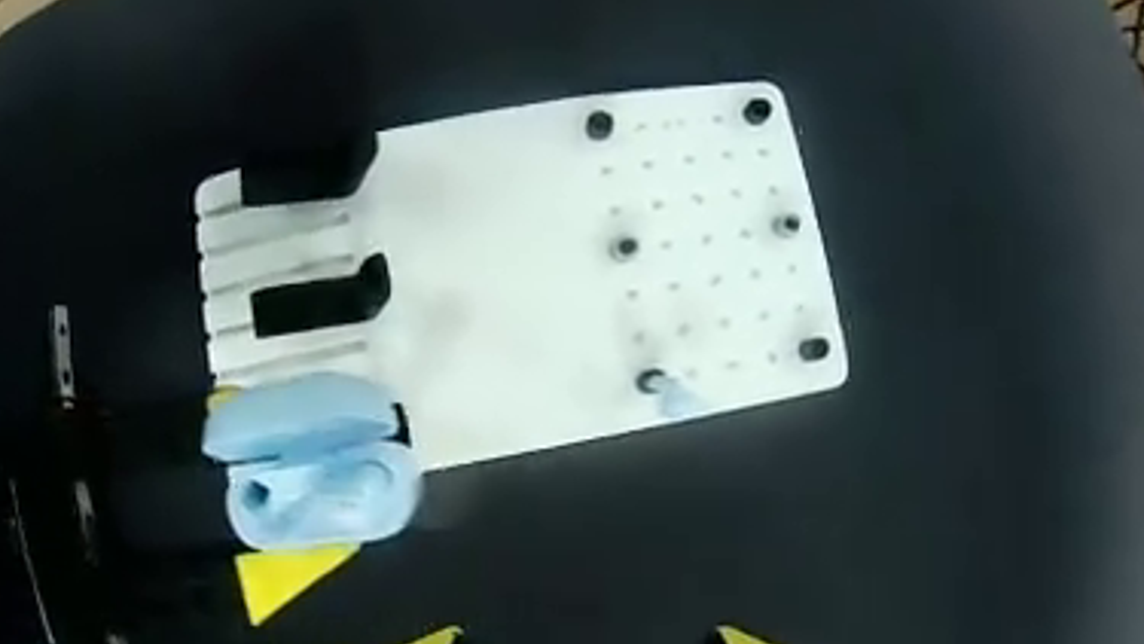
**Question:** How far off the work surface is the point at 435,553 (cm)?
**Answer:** 0.0 cm

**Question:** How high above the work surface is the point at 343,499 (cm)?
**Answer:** 13.6 cm

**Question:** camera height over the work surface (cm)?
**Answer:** 28.6 cm

